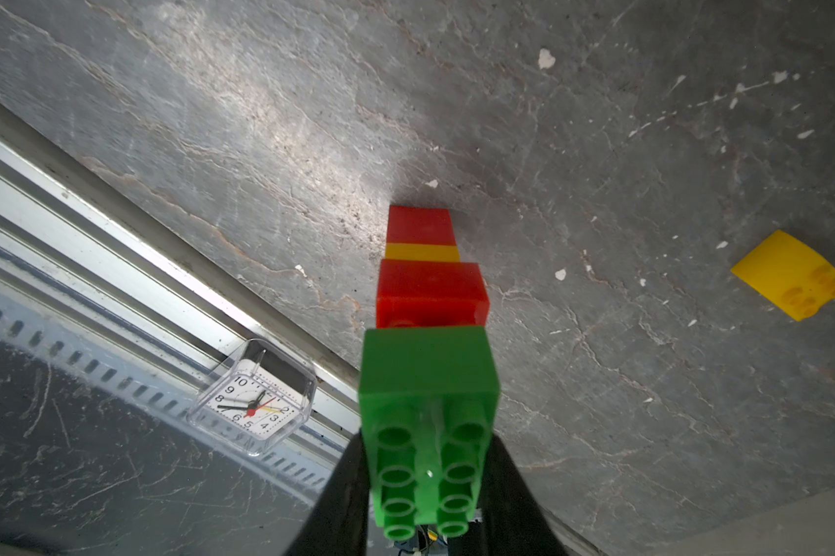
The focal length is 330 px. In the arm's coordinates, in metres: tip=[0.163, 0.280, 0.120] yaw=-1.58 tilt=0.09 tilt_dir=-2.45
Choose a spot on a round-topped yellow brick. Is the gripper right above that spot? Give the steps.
Round-topped yellow brick: at (790, 274)
Where the gripper would land: (421, 251)
Error right in the image ~ 0.215 m
Error up in the image ~ -0.011 m
Image right, in the arm's axes = (cos(yaw), sin(yaw)) = (cos(-1.58), sin(-1.58)) = (-0.009, -1.000)
Image up, in the arm's axes = (-sin(yaw), cos(yaw)) = (1.000, -0.009)
Move = error right * image right + error up * image up = 0.215 * (-0.009, -1.000) + (-0.011) * (1.000, -0.009) = (-0.013, -0.215) m
New position = tip + move = (0.163, 0.280) + (-0.013, -0.215) = (0.150, 0.065) m
Length of the move = sqrt((-0.013)**2 + (-0.215)**2) = 0.215 m
Lined up (within 0.02 m)? 0.215 >= 0.02, so no
